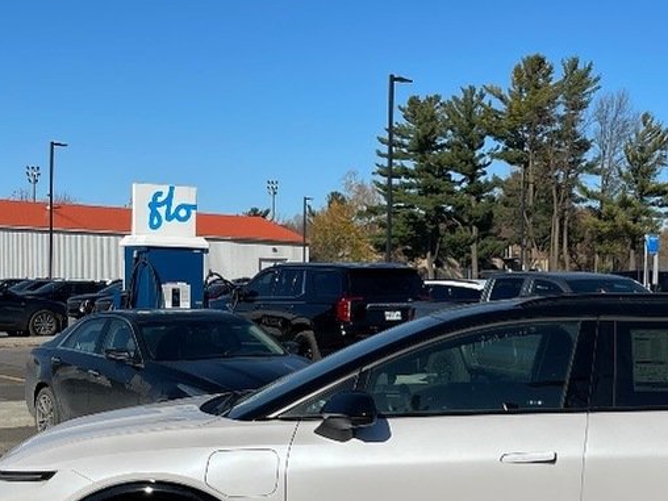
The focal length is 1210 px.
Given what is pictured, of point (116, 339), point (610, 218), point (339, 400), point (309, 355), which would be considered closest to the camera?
point (339, 400)

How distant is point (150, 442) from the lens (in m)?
4.92

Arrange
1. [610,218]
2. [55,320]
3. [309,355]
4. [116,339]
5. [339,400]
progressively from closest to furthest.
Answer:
1. [339,400]
2. [116,339]
3. [309,355]
4. [55,320]
5. [610,218]

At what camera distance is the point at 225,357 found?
36.1 feet

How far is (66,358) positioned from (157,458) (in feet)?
24.3

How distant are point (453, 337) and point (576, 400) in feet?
1.89

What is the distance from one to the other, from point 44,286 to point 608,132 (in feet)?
110

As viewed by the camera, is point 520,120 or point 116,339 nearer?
point 116,339

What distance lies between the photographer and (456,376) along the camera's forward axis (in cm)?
491

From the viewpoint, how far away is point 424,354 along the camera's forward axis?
4959mm

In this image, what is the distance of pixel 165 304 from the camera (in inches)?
809

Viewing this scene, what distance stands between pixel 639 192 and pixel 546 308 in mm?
61395

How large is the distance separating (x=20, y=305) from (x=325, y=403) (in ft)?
91.9

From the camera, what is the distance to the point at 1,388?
18.3 m

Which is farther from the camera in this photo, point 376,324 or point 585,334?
point 376,324

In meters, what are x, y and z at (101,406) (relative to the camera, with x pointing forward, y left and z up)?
(11.07, 2.08, -1.42)

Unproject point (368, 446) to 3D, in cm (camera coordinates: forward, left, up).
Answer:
(475, -14, -77)

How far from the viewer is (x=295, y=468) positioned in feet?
15.6

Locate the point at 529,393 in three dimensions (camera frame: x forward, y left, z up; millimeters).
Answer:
(4861, -796, -584)

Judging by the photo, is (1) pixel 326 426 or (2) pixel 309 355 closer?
(1) pixel 326 426

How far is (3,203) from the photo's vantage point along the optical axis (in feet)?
254

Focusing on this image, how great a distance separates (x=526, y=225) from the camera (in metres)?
67.4

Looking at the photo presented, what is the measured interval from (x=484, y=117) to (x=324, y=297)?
49.7 meters
